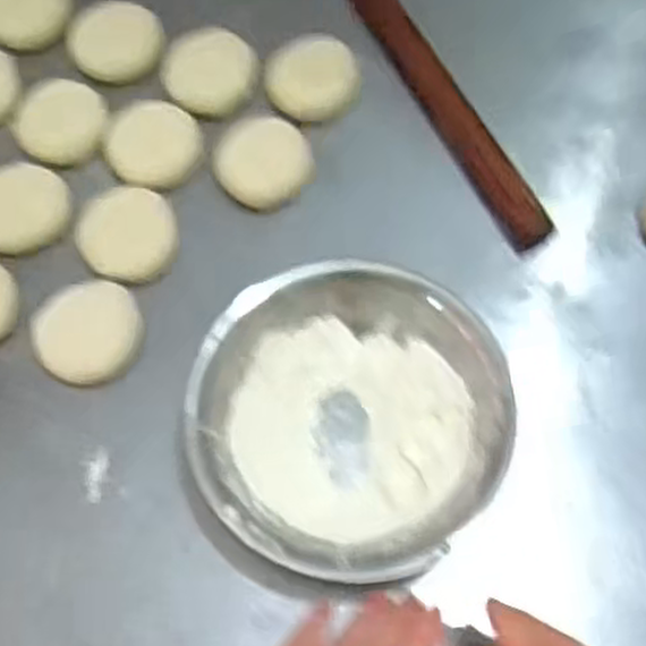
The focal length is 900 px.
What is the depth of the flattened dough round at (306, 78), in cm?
66.9
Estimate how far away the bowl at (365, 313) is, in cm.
55.7
